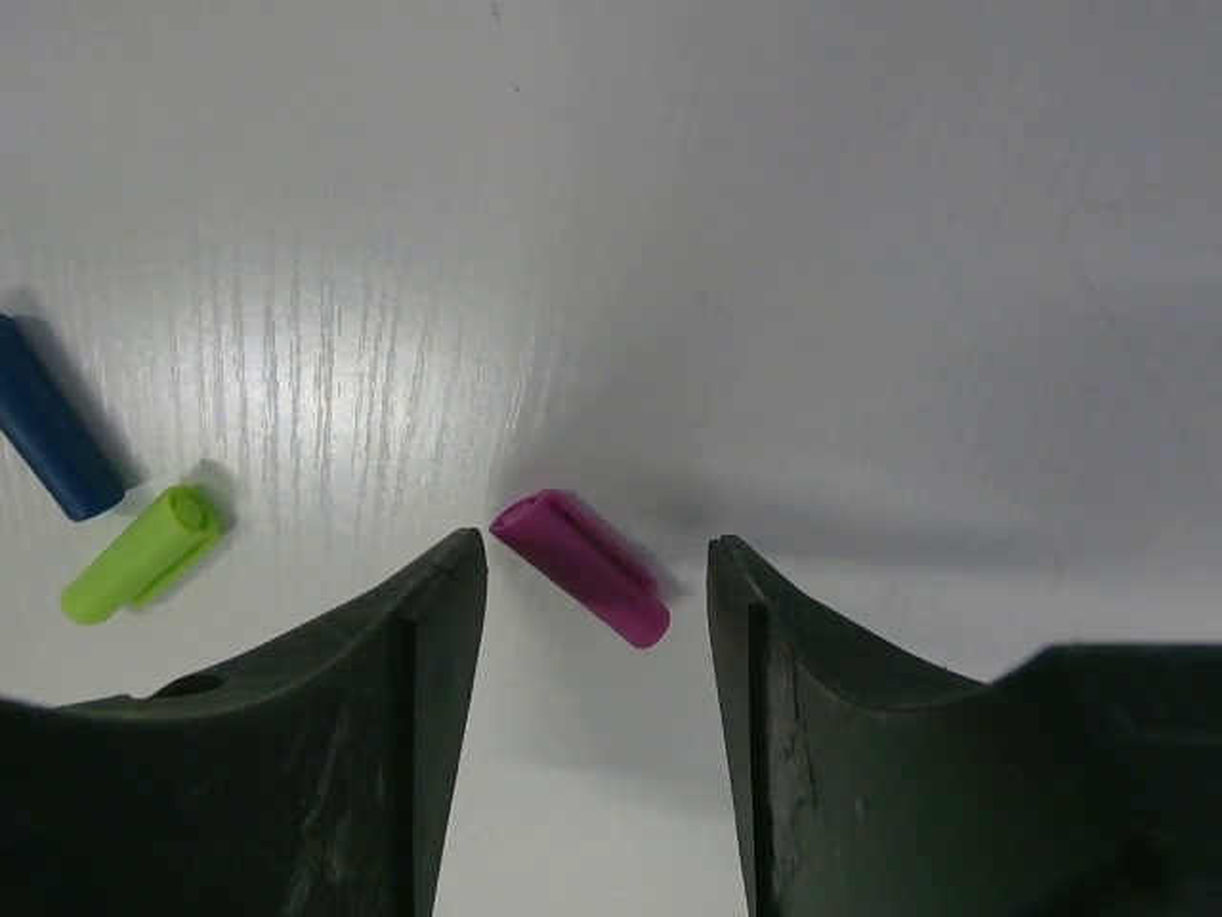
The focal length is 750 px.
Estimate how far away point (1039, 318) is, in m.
0.132
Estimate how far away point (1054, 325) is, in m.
0.133
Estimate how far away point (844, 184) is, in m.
0.124
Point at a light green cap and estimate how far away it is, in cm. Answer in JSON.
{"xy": [172, 535], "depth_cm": 15.0}
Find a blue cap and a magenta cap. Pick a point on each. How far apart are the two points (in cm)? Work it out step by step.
Blue cap: at (41, 421), depth ≈ 14.2 cm
Magenta cap: at (548, 526), depth ≈ 14.7 cm
Gap in the image plane ≈ 9.9 cm
Depth gap = 14.7 − 14.2 = 0.5 cm
Distance = √(gap in the image plane² + depth gap²) = √(9.9² + 0.5²) = 9.9 cm
